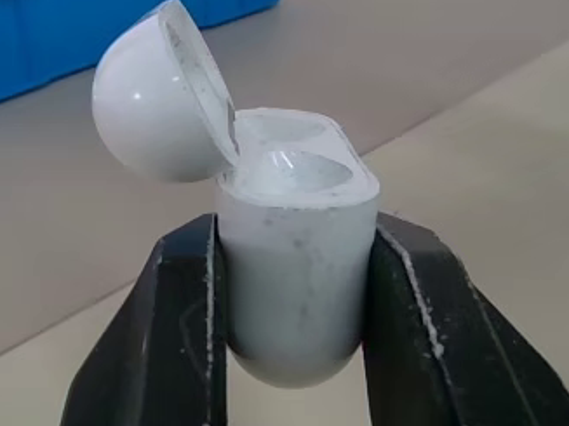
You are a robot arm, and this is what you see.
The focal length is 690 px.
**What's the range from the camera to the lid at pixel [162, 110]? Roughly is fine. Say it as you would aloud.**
Eight centimetres

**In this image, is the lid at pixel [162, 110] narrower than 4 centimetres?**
Yep

